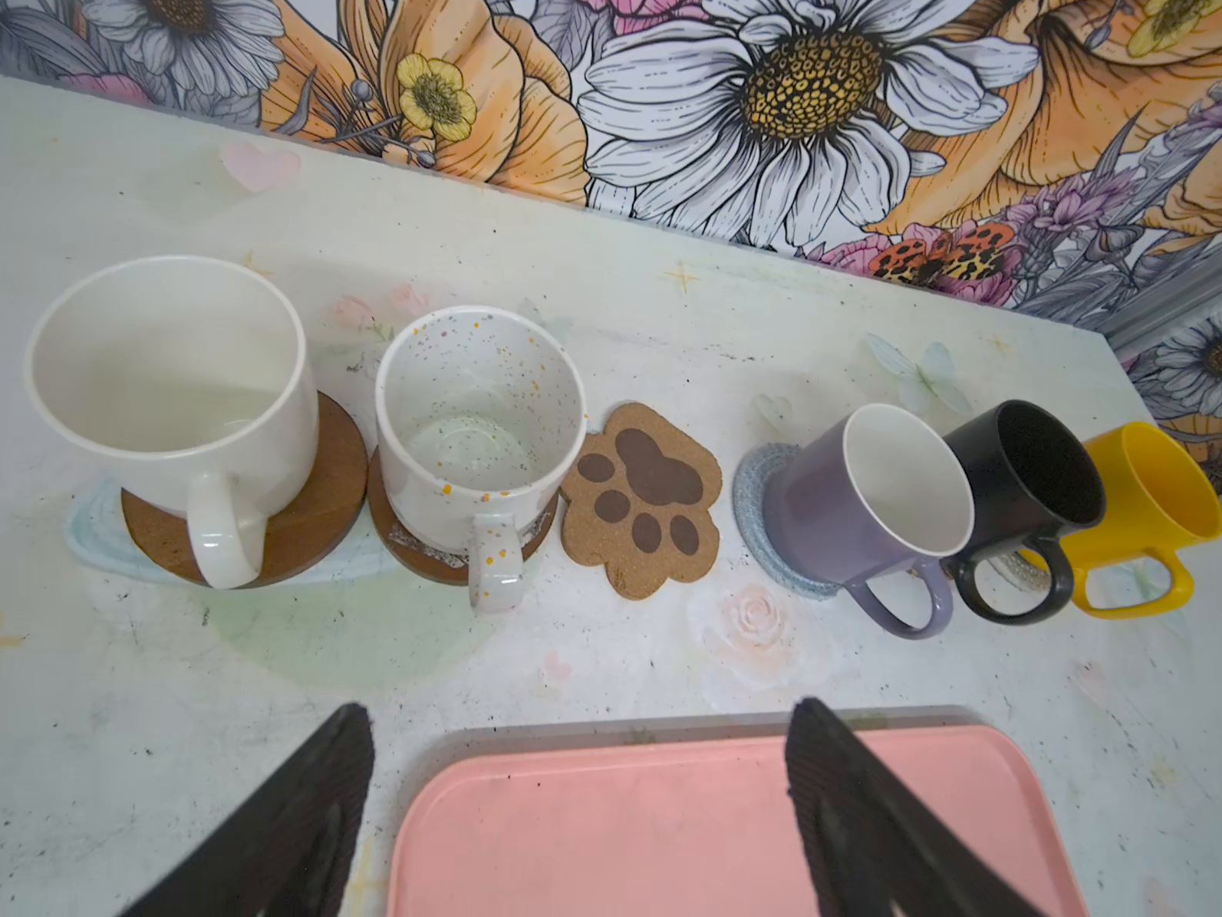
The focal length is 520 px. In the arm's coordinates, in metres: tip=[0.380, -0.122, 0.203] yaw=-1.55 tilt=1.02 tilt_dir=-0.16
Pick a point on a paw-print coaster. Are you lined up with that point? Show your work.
Paw-print coaster: at (638, 499)
Going straight down, the gripper lands at: (472, 756)
Gap right in the image ≈ 0.093 m
Gap up in the image ≈ 0.135 m
Image right, in the arm's axes = (cos(yaw), sin(yaw)) = (cos(-1.55), sin(-1.55)) = (0.021, -1.000)
Image up, in the arm's axes = (-sin(yaw), cos(yaw)) = (1.000, 0.021)
Move = gap right × image right + gap up × image up = 0.093 × (0.021, -1.000) + 0.135 × (1.000, 0.021) = (0.137, -0.090) m
Goal = tip + move = (0.380, -0.122) + (0.137, -0.090) = (0.517, -0.212) m
Length of the move = √(0.137² + (-0.090)²) = 0.164 m
Lined up (within 0.02 m)? 0.164 ≥ 0.02, so no
